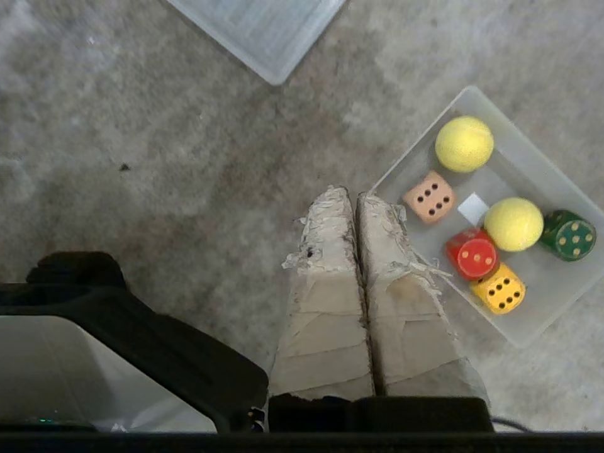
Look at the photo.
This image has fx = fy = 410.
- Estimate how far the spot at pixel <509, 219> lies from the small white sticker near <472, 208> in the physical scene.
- They're about 56 mm apart.
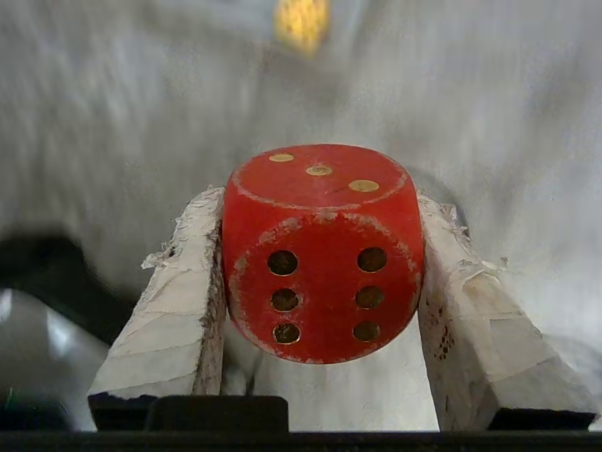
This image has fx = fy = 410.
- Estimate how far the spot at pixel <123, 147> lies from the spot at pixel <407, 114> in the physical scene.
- They're about 364 mm apart.
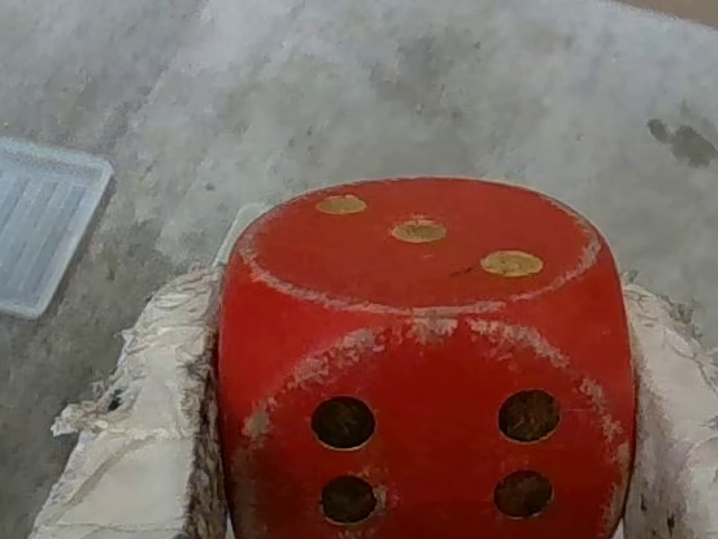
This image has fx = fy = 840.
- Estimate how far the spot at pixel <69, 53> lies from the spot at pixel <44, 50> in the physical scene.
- They're about 31 mm apart.
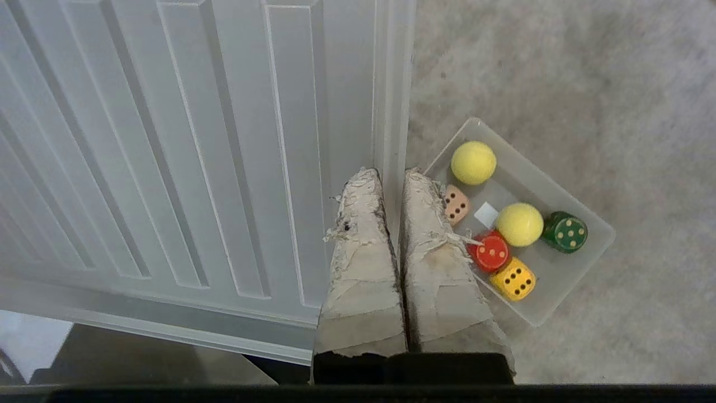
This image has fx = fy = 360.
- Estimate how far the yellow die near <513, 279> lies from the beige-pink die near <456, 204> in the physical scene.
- They're about 135 mm apart.
